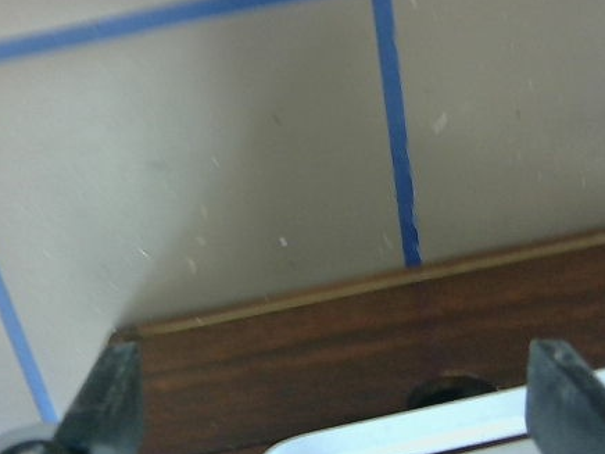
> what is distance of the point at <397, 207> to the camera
About 36.0 centimetres.
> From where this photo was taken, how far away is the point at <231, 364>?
Roughly 33.2 centimetres.
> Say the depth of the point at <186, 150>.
I'd say 34.0 centimetres.
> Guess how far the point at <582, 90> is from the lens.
About 33.8 centimetres from the camera.
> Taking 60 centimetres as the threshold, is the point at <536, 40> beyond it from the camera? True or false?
False.
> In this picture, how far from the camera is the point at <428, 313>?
Somewhere near 34.1 centimetres.
